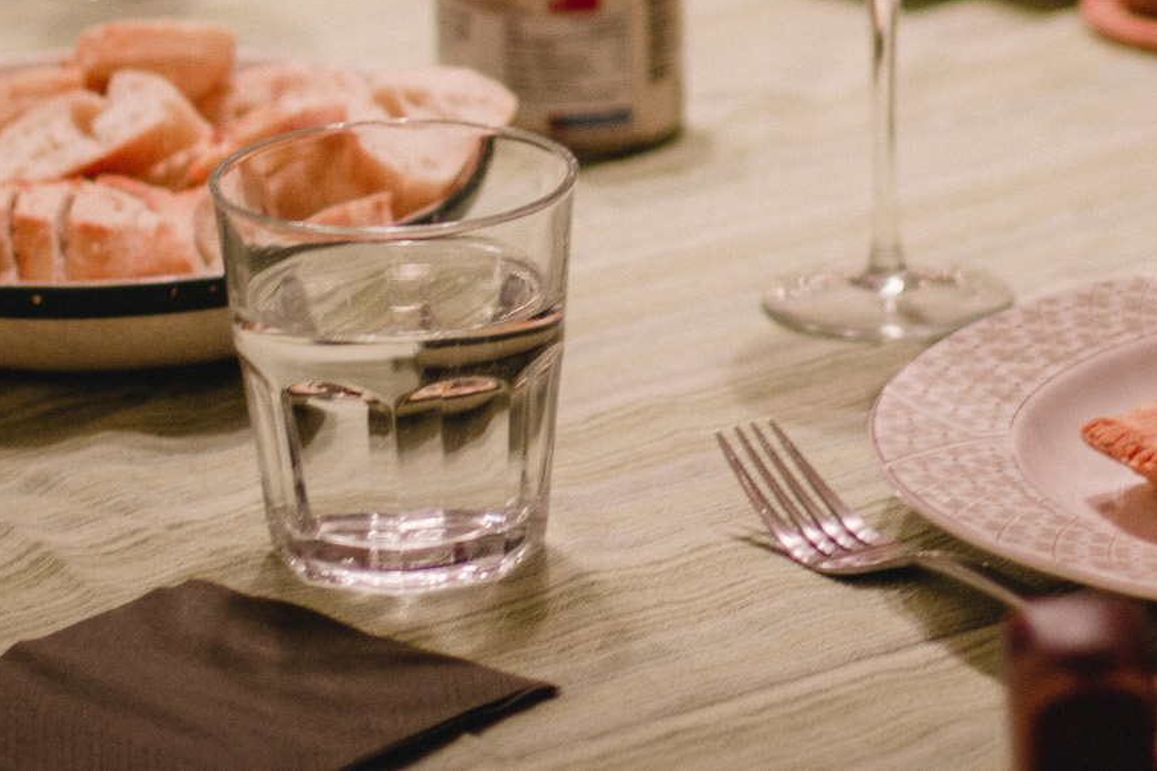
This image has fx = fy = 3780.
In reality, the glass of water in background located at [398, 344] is 72 millimeters wide.
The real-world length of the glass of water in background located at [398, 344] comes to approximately 101 millimeters.
